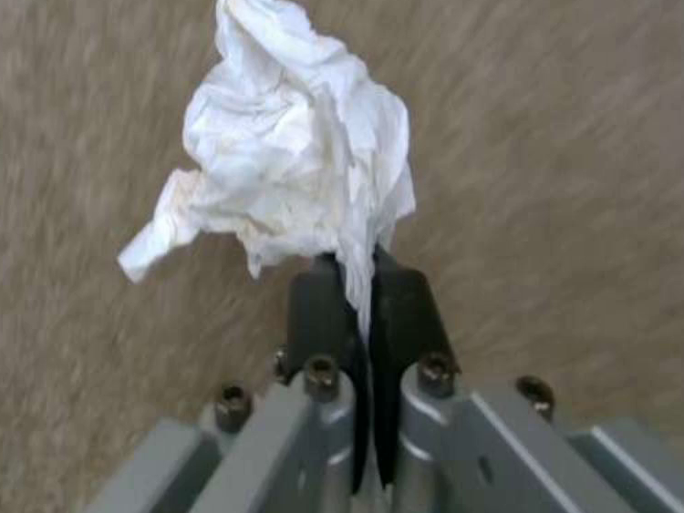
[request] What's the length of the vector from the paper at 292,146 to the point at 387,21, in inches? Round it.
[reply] 3in
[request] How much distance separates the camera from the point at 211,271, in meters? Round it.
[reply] 0.15m
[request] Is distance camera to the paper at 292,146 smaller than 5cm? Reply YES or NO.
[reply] NO
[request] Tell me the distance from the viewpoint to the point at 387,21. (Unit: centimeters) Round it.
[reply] 18cm
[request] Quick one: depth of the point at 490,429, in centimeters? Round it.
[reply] 8cm
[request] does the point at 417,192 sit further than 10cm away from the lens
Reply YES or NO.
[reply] YES
